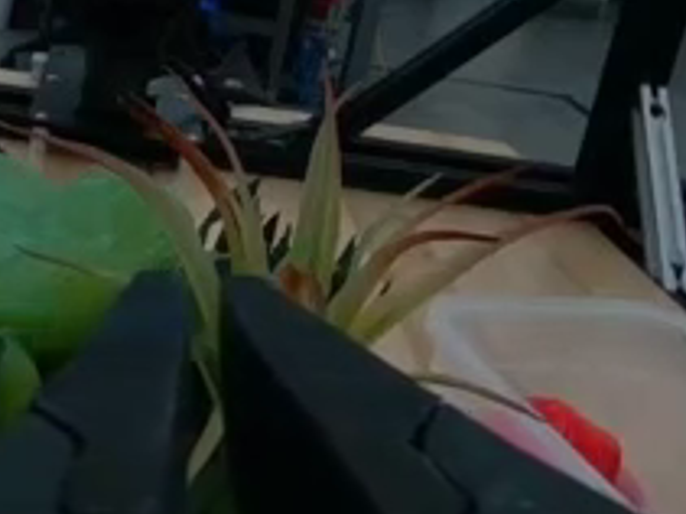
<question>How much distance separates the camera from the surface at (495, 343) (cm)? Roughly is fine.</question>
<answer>61</answer>
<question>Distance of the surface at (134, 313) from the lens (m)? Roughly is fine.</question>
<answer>0.09</answer>
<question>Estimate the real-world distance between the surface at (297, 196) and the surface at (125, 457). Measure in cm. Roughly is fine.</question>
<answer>68</answer>
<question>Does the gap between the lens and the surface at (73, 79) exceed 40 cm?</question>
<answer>yes</answer>
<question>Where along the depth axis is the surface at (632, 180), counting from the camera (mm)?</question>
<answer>811</answer>
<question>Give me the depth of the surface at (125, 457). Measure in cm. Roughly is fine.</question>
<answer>7</answer>
